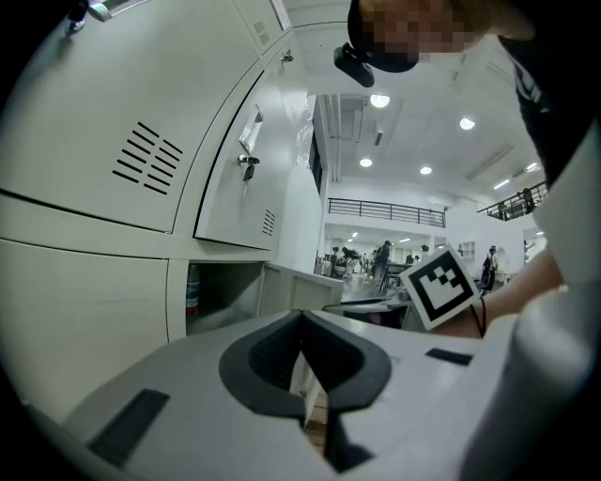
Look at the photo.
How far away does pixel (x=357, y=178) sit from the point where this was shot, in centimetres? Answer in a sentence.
Seen from the camera, pixel (x=357, y=178) lies at a depth of 600 cm.
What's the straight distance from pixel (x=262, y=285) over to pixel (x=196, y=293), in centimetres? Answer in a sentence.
The estimated distance from pixel (x=196, y=293) to pixel (x=262, y=285) is 19 cm.
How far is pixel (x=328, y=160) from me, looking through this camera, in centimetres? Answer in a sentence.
Looking through the camera, pixel (x=328, y=160) is about 509 cm away.
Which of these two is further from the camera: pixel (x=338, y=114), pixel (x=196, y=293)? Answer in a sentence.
As for pixel (x=338, y=114) and pixel (x=196, y=293), the farther away is pixel (x=338, y=114).
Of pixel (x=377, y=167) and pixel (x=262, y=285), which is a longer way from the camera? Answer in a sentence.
Of pixel (x=377, y=167) and pixel (x=262, y=285), the one with the larger depth is pixel (x=377, y=167).
